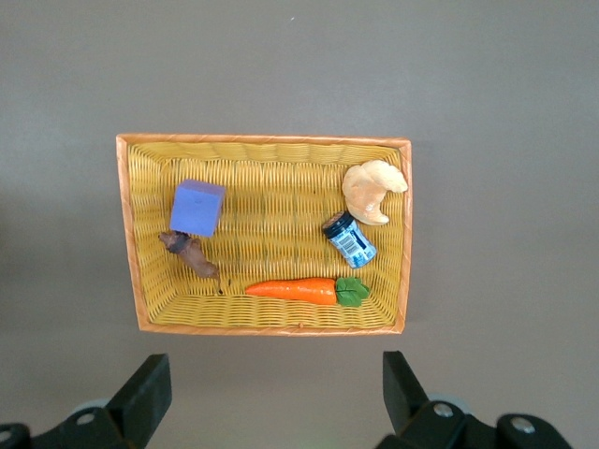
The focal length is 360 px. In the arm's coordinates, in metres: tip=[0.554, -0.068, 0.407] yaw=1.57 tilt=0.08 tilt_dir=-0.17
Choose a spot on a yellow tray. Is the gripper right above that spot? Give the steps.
Yellow tray: pixel (132, 225)
Where the gripper would land: (295, 215)
Gap right in the image ≈ -0.223 m
Gap up in the image ≈ -0.001 m
Image right, in the arm's axes = (cos(yaw), sin(yaw)) = (cos(1.57), sin(1.57)) = (0.001, 1.000)
Image up, in the arm's axes = (-sin(yaw), cos(yaw)) = (-1.000, 0.001)
Move = gap right * image right + gap up * image up = -0.223 * (0.001, 1.000) + (-0.001) * (-1.000, 0.001) = (0.001, -0.223) m
Goal = tip + move = (0.554, -0.068) + (0.001, -0.223) = (0.555, -0.291) m
Distance to move = sqrt(0.001^2 + (-0.223)^2) = 0.223 m
Lined up (within 0.02 m)? 0.223 >= 0.02, so no
